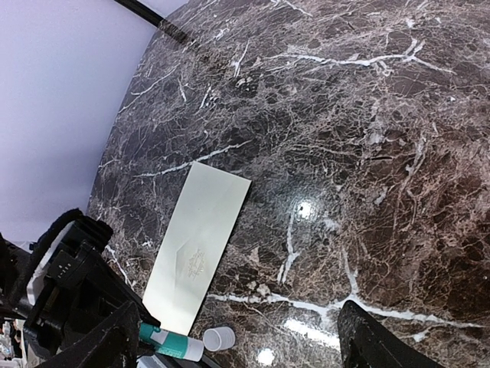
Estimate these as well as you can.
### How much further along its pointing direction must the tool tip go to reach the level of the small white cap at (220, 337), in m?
0.071 m.

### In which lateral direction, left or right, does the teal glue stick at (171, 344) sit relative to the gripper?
Left.

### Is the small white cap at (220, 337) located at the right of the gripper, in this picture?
Nope.

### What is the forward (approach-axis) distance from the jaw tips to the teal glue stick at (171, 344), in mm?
52 mm.

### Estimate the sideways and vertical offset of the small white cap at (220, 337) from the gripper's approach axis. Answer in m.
Left 0.017 m, down 0.133 m.

